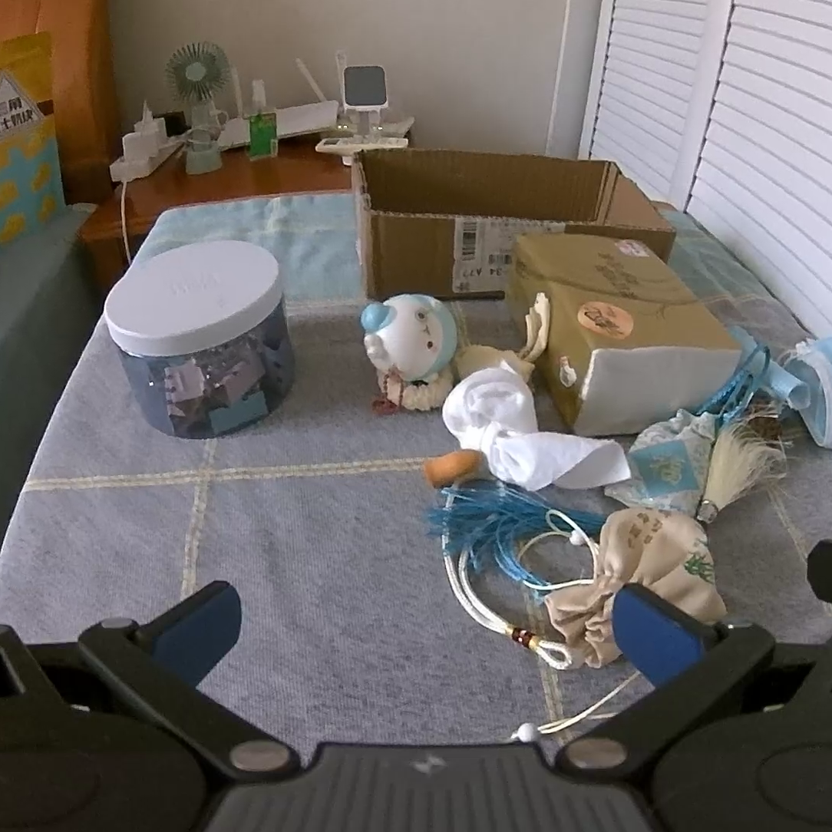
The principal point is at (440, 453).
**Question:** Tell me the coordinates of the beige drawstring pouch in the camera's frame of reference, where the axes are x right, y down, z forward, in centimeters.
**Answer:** [9.1, 3.9, 22.0]

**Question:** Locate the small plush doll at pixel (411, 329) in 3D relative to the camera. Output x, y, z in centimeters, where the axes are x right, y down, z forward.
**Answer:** [-0.8, -6.0, 27.9]

